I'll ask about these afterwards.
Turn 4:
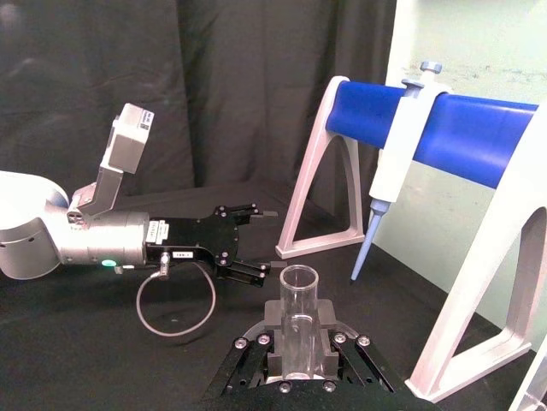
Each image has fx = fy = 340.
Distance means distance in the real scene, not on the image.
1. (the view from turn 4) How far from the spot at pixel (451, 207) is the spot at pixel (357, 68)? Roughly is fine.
40 cm
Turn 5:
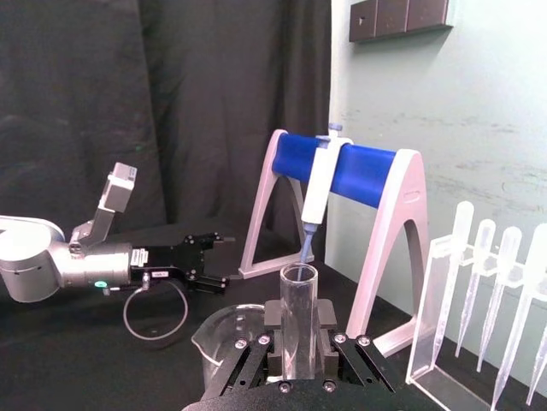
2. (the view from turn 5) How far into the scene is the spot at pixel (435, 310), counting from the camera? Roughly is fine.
38 cm
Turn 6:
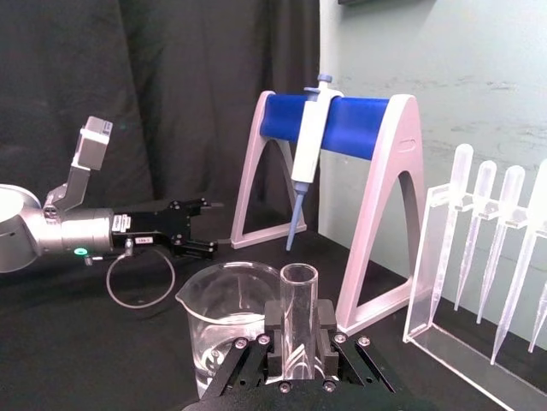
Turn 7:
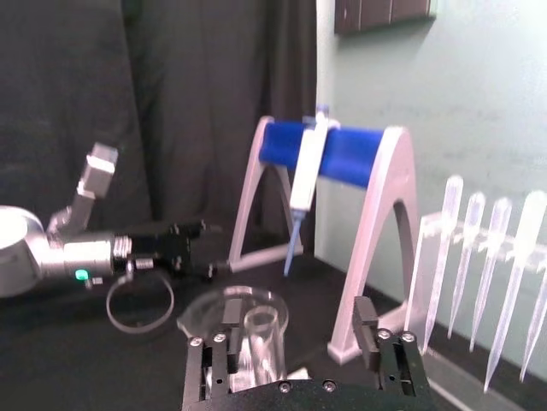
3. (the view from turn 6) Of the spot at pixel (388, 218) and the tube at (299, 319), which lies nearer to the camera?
the tube at (299, 319)
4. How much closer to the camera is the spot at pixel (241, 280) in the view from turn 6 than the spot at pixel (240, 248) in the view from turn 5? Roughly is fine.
44 cm
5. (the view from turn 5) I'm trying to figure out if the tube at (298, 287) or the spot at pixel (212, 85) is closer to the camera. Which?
the tube at (298, 287)
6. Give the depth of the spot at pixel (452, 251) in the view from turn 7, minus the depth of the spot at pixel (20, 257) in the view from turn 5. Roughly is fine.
37 cm
